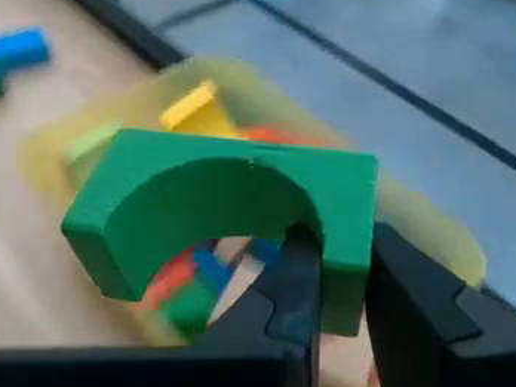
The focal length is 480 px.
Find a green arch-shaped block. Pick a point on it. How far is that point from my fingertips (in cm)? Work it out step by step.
Where the fingertips would meet: pixel (333, 254), depth ≈ 10.9 cm
Green arch-shaped block: pixel (181, 189), depth ≈ 10.4 cm
Forward = object depth - fingertip depth = 10.4 - 10.9 = -0.5 cm
Right of the fingertips ≈ -3.3 cm
Down from the fingertips ≈ -1.5 cm
Distance = √(forward² + right² + down²) = √((-0.5)² + (-3.3)² + (-1.5)²) = 3.7 cm
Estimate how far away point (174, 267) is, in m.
0.22
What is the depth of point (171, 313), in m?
0.20
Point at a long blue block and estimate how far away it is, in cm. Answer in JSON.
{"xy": [11, 52], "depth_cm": 32.9}
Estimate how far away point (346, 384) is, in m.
0.18
